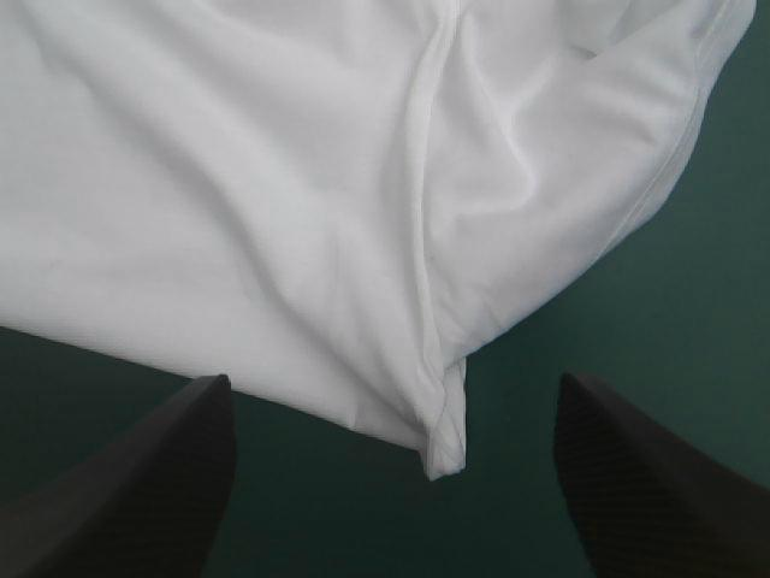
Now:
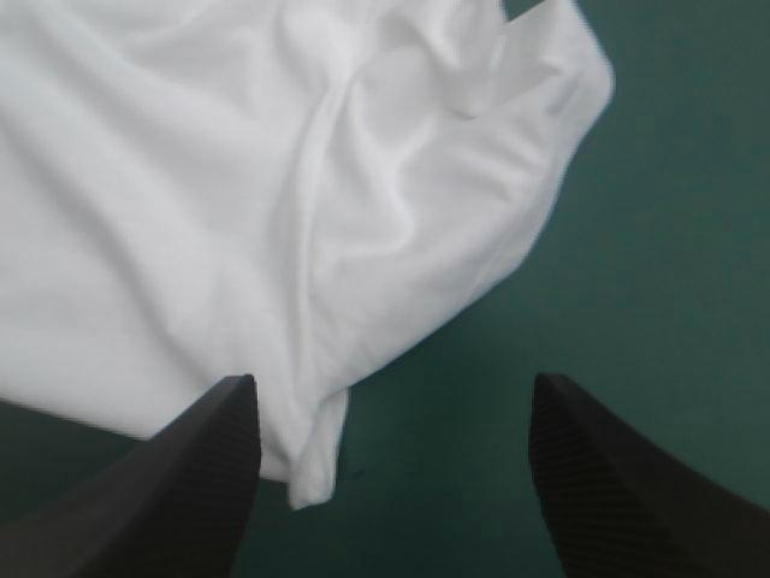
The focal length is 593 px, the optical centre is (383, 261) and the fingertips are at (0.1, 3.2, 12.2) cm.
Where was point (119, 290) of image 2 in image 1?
[231, 252]
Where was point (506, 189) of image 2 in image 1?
[648, 128]
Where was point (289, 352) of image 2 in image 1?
[410, 317]
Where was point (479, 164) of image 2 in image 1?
[614, 102]
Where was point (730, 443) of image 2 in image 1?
out of view
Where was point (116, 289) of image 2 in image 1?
[228, 251]
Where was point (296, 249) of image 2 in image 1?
[410, 207]
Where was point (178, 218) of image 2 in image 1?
[284, 177]
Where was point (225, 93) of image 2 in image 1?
[324, 40]
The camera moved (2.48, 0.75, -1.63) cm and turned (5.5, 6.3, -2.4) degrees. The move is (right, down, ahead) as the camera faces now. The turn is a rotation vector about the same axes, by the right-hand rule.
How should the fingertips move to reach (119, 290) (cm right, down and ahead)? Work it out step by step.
Match in image 1: (231, 252)
Lens distortion: small
Without the rotation = (231, 252) rotated by (-5.5, -6.3, 2.4) degrees = (158, 302)
Parallax in x = 158 - 119 = 39 px
Pixels from centre = 158 - 383 = -225 px
Depth = (focal length * move right - pixels from centre * move ahead) / parallax = (593 * 2.48 - (-225) * (-1.63)) / 39 = (1470.64 - 366.75) / 39 = 1103.89 / 39 = 28.3 cm
Right of the camera = (x - centre x) * depth / focal length = (119 - 383) * 28.3 / 593 = -12.6 cm
Down from the camera = (y - centre y) * depth / focal length = (290 - 261) * 28.3 / 593 = 1.4 cm
From the fingertips = (right, down, depth) - fingertips = (-12.6, 1.4, 28.3) - (0.1, 3.2, 12.2) = (-12.7, -1.8, 16.1) cm
Between the fingers? no
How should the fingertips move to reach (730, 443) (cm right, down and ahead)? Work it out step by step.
Match in image 1: out of view, so can't triangulate
Depth by eye: about 27.0 cm
Right of the camera: about 15.6 cm
Down from the camera: about 8.2 cm
From the fingertips = (right, down, depth) - fingertips = (15.6, 8.2, 27.0) - (0.1, 3.2, 12.2) = (15.5, 5.0, 14.8) cm
Between the fingers? no
